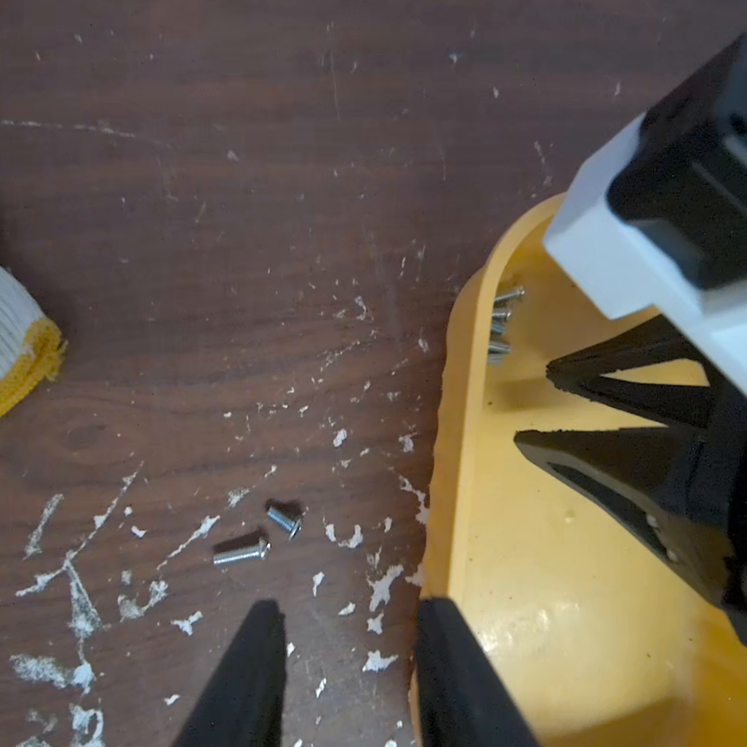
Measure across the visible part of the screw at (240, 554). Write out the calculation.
Actual span ≈ 2.4 cm
Edge pixels: (215, 565), (268, 542)
Apparent span = √((268 − 215)² + (565 − 542)²) = 58 px
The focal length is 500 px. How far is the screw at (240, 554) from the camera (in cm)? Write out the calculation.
Distance from the camera = focal length × actual span / apparent span = 500 × 2.4 / 58 = 20.7 cm
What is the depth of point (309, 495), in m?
0.221
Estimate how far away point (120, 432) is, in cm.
21.1
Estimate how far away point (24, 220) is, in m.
0.211
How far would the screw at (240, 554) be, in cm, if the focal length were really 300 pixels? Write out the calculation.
Distance from the camera = focal length × actual span / apparent span = 300 × 2.4 / 58 = 12.4 cm
